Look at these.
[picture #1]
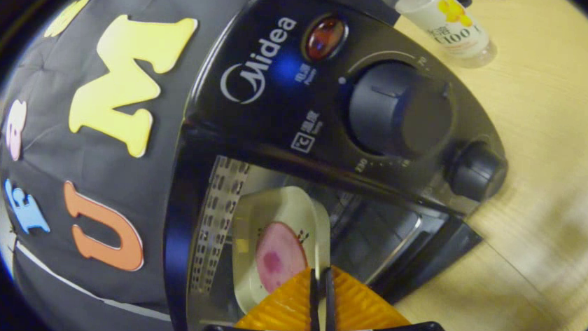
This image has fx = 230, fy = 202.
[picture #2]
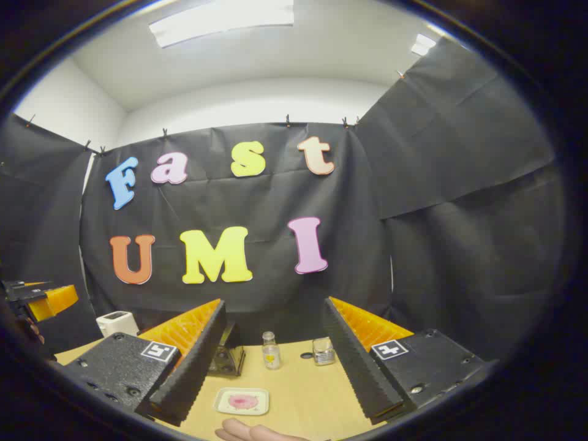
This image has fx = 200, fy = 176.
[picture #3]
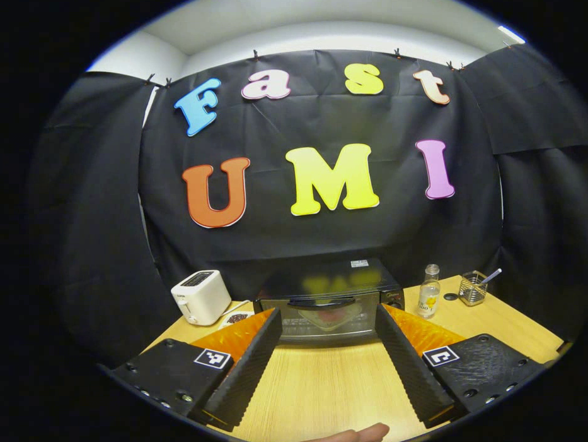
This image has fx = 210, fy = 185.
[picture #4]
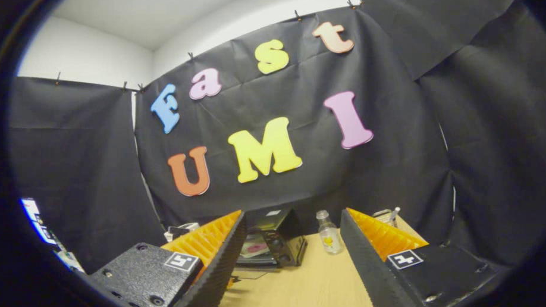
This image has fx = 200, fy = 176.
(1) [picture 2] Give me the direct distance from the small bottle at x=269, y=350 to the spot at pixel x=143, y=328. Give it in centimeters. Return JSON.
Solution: {"result_cm": 75.1}
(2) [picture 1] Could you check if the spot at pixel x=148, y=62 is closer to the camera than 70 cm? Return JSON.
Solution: {"result": true}
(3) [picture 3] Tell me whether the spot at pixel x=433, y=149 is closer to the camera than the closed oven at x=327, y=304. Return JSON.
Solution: {"result": false}
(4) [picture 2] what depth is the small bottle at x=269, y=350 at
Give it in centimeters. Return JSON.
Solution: {"result_cm": 52.0}
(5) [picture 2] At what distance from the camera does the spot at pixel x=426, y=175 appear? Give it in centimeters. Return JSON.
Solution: {"result_cm": 67.5}
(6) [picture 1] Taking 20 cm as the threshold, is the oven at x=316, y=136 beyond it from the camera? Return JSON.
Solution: {"result": false}
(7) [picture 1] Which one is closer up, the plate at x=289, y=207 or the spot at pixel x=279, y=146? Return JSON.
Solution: {"result": "spot at pixel x=279, y=146"}
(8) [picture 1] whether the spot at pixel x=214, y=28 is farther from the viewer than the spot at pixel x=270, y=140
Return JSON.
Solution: {"result": true}
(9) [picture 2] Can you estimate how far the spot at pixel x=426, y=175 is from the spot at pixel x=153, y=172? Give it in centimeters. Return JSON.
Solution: {"result_cm": 136.5}
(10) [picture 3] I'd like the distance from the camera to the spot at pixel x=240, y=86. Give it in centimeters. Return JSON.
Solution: {"result_cm": 71.8}
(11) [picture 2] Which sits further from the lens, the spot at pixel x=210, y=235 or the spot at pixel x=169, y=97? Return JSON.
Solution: {"result": "spot at pixel x=169, y=97"}
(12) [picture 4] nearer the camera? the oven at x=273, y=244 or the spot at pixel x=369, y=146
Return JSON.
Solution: {"result": "oven at x=273, y=244"}
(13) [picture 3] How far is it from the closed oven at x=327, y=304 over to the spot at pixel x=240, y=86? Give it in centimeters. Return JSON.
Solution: {"result_cm": 101.9}
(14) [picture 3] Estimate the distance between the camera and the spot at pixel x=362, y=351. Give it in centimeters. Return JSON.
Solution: {"result_cm": 37.8}
